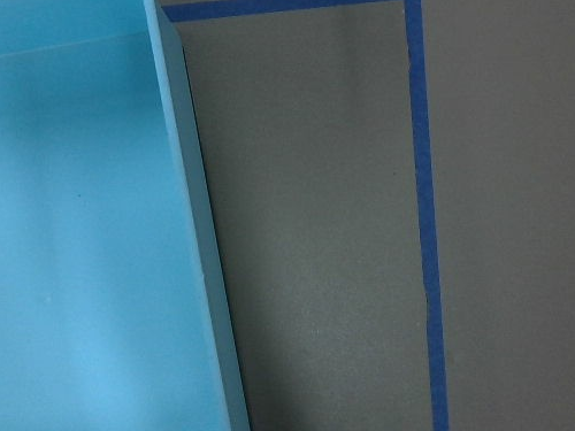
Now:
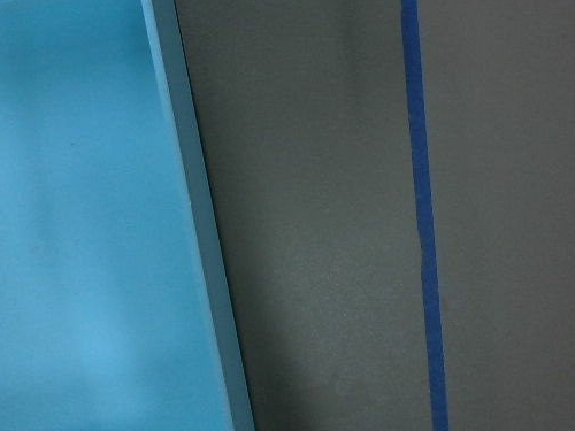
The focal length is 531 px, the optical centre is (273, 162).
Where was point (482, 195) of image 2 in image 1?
[486, 250]
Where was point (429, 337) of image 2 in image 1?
[432, 389]
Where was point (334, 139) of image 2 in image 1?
[340, 193]
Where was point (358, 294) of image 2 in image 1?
[362, 346]
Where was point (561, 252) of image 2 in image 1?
[563, 307]
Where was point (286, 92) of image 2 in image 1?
[294, 146]
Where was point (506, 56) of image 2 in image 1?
[512, 115]
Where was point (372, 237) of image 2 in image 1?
[376, 290]
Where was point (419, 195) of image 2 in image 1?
[424, 250]
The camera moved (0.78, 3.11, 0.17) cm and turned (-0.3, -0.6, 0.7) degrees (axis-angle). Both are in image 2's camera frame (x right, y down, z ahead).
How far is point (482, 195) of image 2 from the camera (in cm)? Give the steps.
Same point in image 1: (486, 250)
Lens distortion: small
Without the rotation = (486, 250) rotated by (0.3, 0.6, -0.7) degrees = (493, 245)
Parallax in y = 245 - 195 = 50 px
Pixels from centre = 245 - 162 = 83 px
Depth = (focal length * move down - pixels from centre * move ahead) / parallax = (531 * 3.11 - 83 * 0.17) / 50 = (1651.41 - 14.11) / 50 = 1637.3 / 50 = 32.7 cm
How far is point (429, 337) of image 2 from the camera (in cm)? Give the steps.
Same point in image 1: (432, 389)
Lens distortion: small
Without the rotation = (432, 389) rotated by (0.3, 0.6, -0.7) degrees = (440, 384)
Parallax in y = 384 - 337 = 47 px
Pixels from centre = 384 - 162 = 222 px
Depth = (focal length * move down - pixels from centre * move ahead) / parallax = (531 * 3.11 - 222 * 0.17) / 47 = (1651.41 - 37.74) / 47 = 1613.67 / 47 = 34.3 cm
